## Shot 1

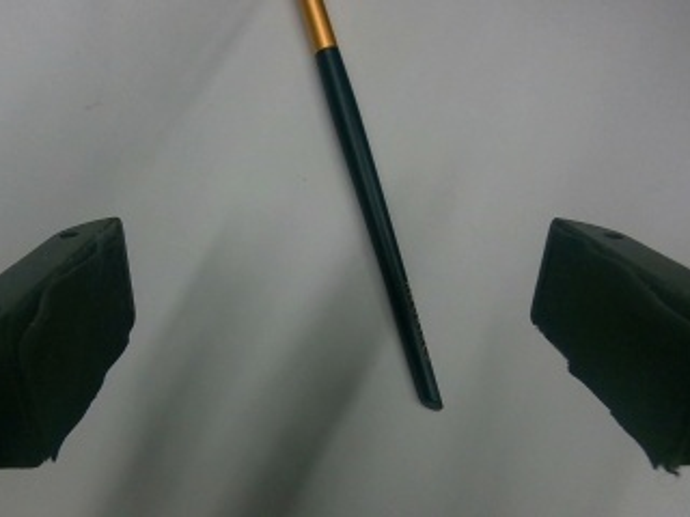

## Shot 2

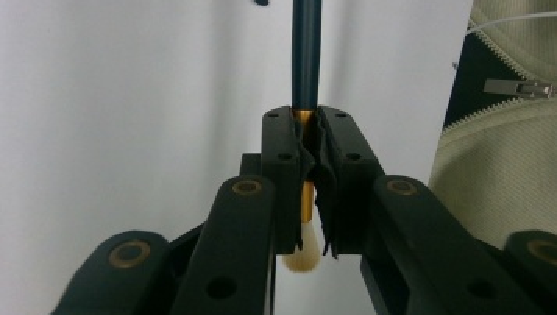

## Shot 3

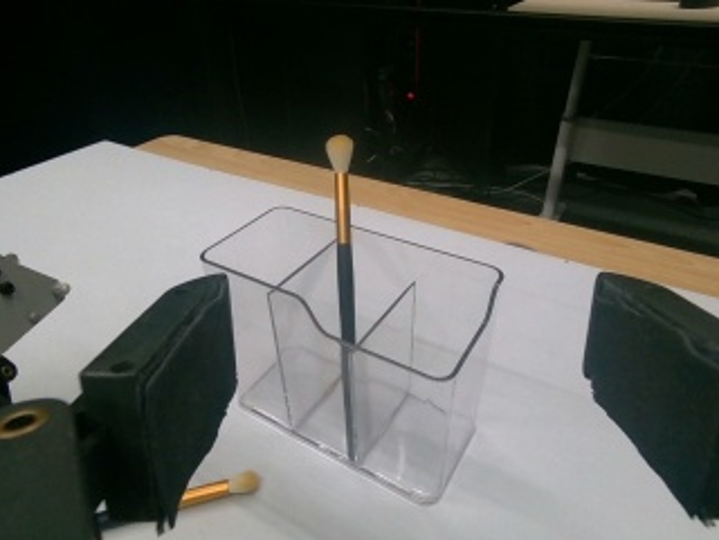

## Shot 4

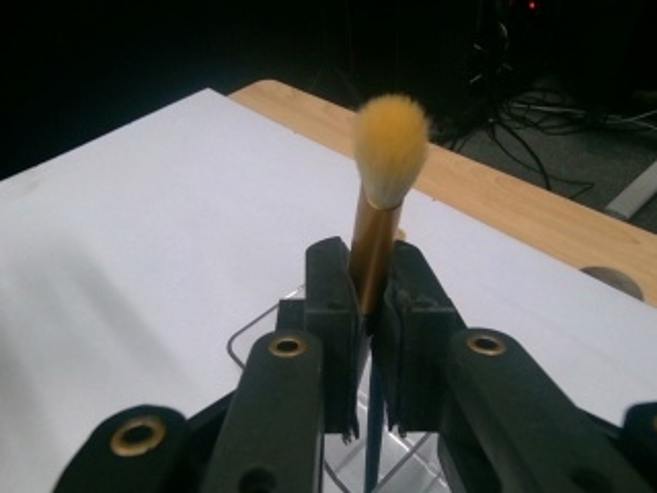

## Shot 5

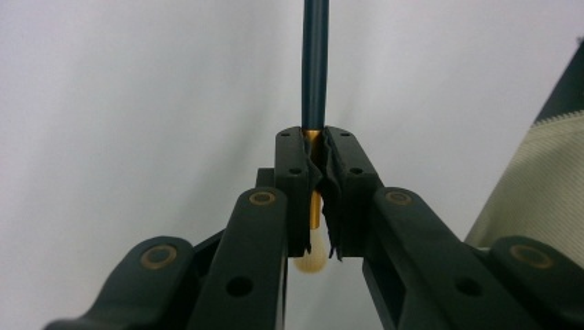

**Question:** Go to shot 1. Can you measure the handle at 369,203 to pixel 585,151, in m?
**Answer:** 0.084 m

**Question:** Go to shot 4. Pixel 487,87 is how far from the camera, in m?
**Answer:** 1.683 m

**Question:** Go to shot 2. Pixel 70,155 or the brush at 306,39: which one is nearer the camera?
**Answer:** the brush at 306,39

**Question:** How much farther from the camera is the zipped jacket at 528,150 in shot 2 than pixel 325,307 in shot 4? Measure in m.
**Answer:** 0.108 m

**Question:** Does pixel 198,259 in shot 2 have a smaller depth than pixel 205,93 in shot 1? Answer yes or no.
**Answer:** yes

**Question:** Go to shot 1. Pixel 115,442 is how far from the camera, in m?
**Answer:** 0.115 m

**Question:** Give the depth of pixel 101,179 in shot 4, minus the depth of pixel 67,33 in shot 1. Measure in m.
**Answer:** 0.371 m

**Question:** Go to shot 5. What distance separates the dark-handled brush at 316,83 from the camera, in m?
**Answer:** 0.091 m

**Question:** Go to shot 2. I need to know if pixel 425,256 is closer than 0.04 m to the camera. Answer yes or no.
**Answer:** no

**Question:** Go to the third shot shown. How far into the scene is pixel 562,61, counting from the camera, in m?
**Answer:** 1.791 m

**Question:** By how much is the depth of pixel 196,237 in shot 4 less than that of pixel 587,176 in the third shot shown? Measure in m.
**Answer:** 1.579 m

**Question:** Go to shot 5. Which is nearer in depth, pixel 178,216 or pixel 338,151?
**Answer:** pixel 338,151

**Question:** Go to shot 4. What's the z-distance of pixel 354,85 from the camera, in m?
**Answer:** 1.602 m

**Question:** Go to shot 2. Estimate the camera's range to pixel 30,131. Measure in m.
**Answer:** 0.151 m

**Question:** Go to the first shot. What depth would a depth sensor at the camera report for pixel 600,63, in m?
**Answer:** 0.177 m

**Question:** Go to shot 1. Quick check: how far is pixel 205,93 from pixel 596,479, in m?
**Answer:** 0.170 m

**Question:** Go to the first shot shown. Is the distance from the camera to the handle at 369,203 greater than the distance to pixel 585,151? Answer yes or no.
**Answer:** no

